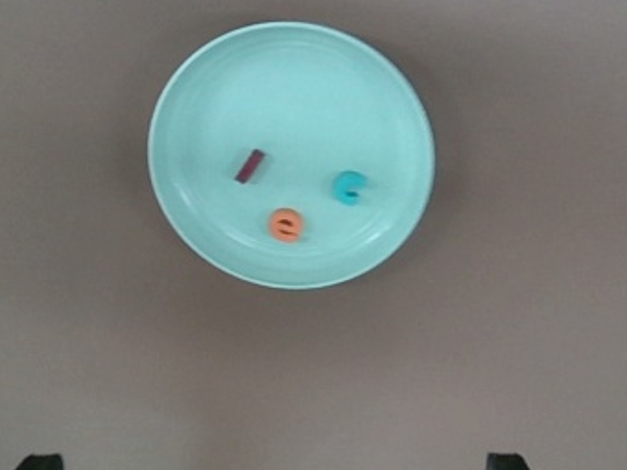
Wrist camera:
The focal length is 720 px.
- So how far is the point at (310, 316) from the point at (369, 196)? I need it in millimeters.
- about 118 mm
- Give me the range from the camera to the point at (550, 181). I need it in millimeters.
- about 516 mm
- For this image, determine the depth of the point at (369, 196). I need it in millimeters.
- about 522 mm
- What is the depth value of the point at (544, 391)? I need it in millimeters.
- about 598 mm
